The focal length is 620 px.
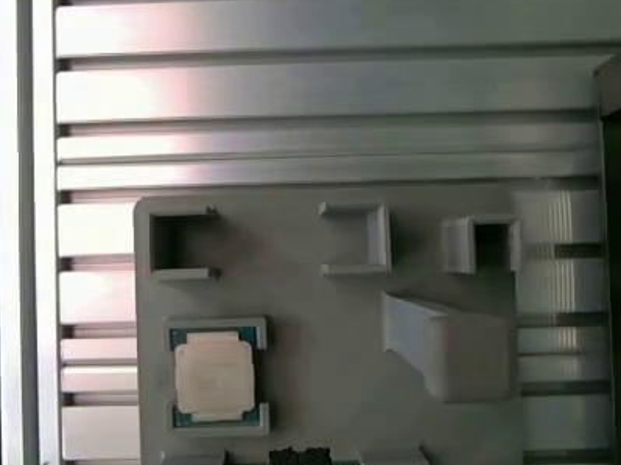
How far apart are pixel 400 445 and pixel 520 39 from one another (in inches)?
9.72

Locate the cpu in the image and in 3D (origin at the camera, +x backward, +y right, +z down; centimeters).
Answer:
[218,372], at (-33.7, -5.1, 7.7)

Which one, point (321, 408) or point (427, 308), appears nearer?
point (427, 308)

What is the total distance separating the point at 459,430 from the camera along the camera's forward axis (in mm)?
360

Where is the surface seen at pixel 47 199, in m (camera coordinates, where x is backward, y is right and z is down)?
(-0.356, -0.157, -0.019)

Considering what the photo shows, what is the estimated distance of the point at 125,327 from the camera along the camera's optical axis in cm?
35.8

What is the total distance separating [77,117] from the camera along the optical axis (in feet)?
1.178

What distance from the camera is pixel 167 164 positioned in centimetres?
36.1

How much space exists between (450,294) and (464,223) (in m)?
0.054

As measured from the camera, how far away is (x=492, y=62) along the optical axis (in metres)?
0.373

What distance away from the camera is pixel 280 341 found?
1.164 ft

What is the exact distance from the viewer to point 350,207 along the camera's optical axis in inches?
12.75

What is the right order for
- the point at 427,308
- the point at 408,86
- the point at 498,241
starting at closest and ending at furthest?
1. the point at 427,308
2. the point at 498,241
3. the point at 408,86

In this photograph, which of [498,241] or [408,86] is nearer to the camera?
[498,241]

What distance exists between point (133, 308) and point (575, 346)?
259 mm

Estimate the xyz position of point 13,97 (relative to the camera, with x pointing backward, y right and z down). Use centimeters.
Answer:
(-35.5, -17.8, -8.1)

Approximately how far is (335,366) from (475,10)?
0.739 ft

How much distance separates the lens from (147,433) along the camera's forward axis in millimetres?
348
